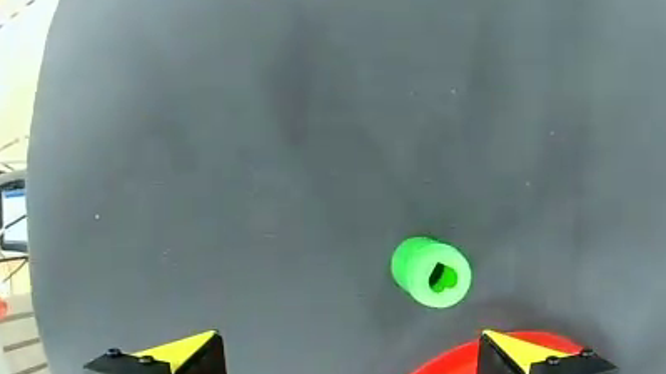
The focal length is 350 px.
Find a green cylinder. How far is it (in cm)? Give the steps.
Pixel: (429, 267)
Opposite edges: (411, 294), (452, 247)
Size in the image = sqrt((452 - 411)^2 + (294 - 247)^2) = 62 px
Physical size: about 2.2 cm
Distance from the camera = focal length * physical size / size in the image = 350 * 2.2 / 62 = 12.4 cm
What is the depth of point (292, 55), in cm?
18.1
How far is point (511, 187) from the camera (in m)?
0.176
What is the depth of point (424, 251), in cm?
12.7
